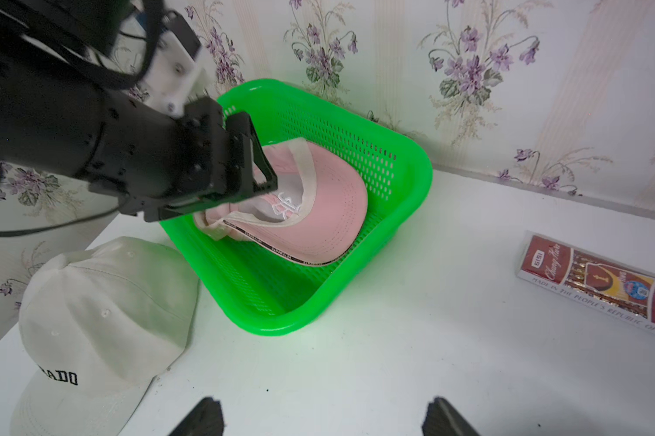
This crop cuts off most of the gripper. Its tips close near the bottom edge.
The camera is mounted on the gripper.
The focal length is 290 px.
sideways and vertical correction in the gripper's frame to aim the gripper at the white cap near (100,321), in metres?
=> Left by 0.227 metres, then down by 0.114 metres.
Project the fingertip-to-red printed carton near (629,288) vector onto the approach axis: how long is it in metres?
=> Roughly 0.178 metres.
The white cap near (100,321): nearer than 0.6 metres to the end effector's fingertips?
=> yes
